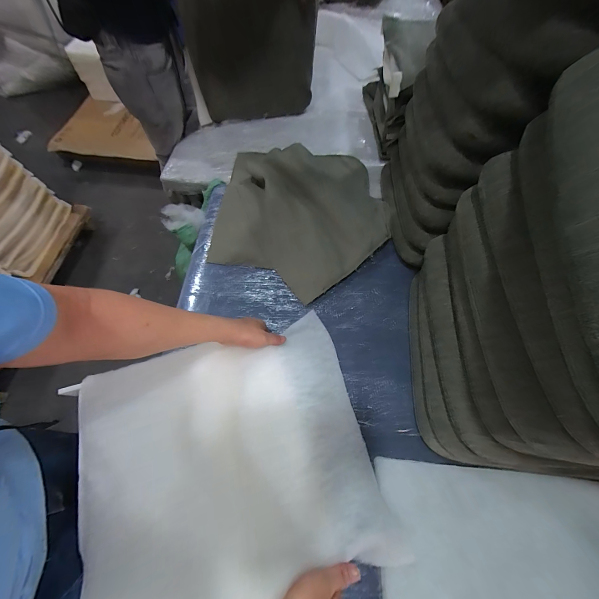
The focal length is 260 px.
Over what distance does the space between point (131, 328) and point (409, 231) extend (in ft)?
2.097

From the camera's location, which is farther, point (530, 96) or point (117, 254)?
point (117, 254)

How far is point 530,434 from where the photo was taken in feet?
1.030

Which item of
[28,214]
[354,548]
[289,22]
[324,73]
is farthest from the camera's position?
[28,214]

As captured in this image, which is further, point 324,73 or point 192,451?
point 324,73

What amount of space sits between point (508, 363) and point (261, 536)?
455 mm

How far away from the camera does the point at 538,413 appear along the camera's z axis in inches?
11.86

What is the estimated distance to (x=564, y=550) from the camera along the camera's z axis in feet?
1.512

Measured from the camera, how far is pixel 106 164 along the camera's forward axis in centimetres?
172.5

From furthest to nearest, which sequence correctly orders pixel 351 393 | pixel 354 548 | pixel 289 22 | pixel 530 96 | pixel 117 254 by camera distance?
pixel 117 254
pixel 289 22
pixel 351 393
pixel 354 548
pixel 530 96

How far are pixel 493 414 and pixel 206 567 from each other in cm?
49.4

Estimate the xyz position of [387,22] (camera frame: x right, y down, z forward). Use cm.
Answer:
(31.3, -98.7, 92.1)

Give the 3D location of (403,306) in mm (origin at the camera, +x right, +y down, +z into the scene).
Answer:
(274, 19, 682)

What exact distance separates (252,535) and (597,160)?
62.6 centimetres

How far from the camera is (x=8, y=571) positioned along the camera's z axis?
24.2 cm

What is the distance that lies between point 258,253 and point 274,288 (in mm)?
120

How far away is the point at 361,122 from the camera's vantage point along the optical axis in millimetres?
1026

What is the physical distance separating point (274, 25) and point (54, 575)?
1.353m

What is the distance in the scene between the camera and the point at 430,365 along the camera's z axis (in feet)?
1.716

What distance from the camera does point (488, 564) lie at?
451 mm

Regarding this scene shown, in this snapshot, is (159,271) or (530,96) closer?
(530,96)

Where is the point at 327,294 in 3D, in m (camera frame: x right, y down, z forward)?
(0.075, -0.014, 0.687)

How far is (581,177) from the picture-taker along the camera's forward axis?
0.733 ft
